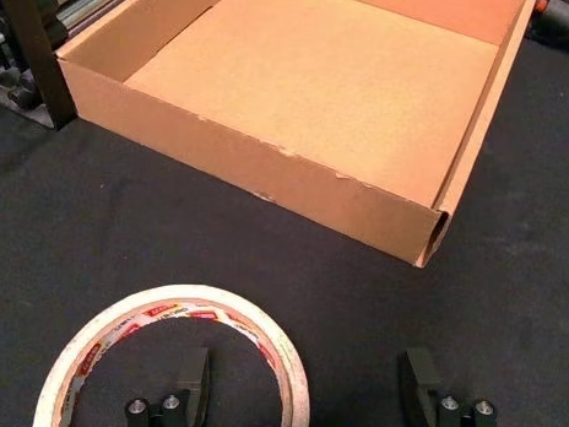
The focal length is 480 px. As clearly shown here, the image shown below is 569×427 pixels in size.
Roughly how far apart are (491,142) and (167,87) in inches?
7.30

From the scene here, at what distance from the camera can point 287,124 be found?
0.264m

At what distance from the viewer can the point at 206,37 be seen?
31.3 centimetres

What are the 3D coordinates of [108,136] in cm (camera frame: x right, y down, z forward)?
(-9.3, -4.0, 25.5)

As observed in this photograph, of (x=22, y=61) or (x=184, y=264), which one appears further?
(x=22, y=61)

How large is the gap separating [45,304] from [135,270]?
0.122 feet

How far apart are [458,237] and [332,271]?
0.207 ft

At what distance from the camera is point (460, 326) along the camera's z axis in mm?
196

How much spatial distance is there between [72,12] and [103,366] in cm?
17.3

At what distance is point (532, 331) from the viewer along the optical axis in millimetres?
196

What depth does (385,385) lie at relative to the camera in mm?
180

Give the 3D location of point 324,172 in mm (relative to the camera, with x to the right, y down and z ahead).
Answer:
(16, -17, 199)

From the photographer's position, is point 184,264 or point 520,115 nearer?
point 184,264

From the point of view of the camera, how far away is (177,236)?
218mm

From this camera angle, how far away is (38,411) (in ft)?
0.525

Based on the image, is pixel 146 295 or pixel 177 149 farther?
pixel 177 149

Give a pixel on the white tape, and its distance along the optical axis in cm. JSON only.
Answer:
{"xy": [294, 393], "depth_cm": 17.0}

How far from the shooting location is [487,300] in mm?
204
